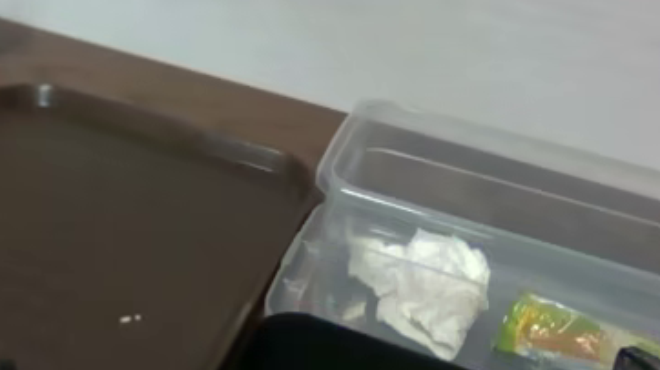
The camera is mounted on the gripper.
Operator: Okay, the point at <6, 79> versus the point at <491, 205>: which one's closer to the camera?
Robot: the point at <491, 205>
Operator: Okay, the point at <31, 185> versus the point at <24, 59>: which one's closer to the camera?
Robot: the point at <31, 185>
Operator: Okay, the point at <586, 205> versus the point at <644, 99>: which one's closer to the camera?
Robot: the point at <586, 205>
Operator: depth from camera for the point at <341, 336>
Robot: 11.5 inches
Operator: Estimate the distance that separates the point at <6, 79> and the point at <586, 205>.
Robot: 20.3 inches
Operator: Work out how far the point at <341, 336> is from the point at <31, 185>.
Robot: 10.1 inches
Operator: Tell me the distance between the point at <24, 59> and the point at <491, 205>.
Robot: 19.3 inches
